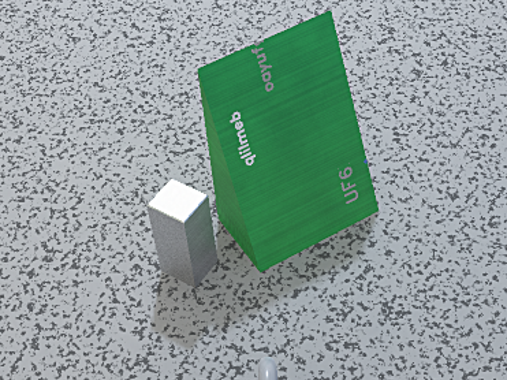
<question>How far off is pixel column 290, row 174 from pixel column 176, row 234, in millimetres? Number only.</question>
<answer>85</answer>
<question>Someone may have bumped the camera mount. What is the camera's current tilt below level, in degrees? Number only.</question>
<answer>48</answer>
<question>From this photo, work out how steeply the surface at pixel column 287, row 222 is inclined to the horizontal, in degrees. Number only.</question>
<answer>68</answer>
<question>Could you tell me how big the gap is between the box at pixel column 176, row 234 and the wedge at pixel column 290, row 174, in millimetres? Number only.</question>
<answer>19</answer>
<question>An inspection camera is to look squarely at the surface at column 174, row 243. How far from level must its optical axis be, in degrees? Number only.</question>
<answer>0</answer>
